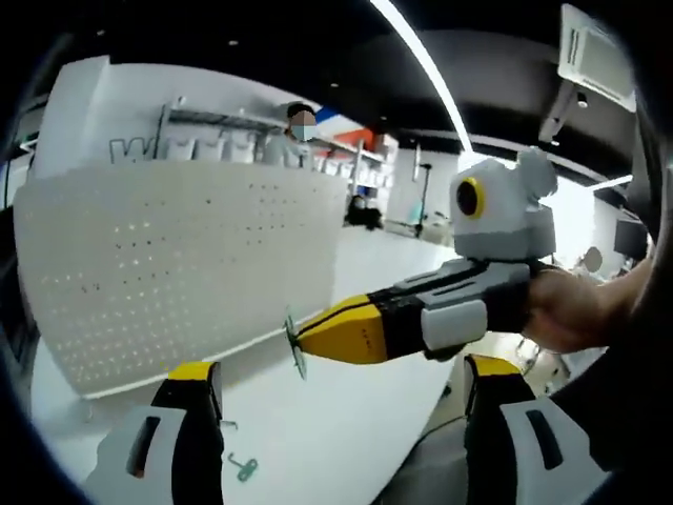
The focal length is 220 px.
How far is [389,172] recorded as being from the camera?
4.814m

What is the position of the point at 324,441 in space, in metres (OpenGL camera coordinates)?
(-0.023, -0.278, -0.252)

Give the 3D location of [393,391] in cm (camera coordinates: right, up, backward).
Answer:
(10.4, -25.9, -36.6)

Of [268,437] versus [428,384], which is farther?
[428,384]

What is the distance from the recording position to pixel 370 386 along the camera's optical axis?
1.237ft

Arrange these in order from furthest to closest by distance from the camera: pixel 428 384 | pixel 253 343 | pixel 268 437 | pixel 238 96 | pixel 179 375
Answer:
pixel 238 96, pixel 253 343, pixel 428 384, pixel 268 437, pixel 179 375

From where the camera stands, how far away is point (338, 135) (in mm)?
3772

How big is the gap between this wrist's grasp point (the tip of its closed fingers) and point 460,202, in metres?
0.119

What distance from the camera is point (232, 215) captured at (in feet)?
1.107

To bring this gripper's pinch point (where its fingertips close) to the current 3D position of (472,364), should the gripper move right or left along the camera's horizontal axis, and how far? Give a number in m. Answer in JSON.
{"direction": "right", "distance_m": 0.068}

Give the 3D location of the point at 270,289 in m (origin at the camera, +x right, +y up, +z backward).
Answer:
(-0.144, -0.069, -0.451)

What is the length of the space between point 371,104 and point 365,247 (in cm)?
326.2

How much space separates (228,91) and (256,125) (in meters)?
0.673

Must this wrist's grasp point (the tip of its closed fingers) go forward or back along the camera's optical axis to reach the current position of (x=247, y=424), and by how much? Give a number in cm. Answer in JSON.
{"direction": "forward", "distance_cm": 13.0}

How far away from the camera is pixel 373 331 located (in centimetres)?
9.8

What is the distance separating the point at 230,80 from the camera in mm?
1928

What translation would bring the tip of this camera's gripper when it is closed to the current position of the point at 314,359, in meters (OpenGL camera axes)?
(-0.049, -0.165, -0.312)

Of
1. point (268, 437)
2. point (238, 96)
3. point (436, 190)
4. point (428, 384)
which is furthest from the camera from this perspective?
point (436, 190)

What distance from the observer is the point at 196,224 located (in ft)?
0.951

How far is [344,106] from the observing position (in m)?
3.331

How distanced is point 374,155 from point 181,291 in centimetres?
444.2

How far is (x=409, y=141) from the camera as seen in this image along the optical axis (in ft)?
16.000

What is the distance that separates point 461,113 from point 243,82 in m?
3.535

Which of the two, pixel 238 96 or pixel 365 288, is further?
pixel 238 96

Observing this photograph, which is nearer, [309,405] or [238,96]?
[309,405]

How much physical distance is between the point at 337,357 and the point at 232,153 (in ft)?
7.745

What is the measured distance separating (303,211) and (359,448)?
0.453 m
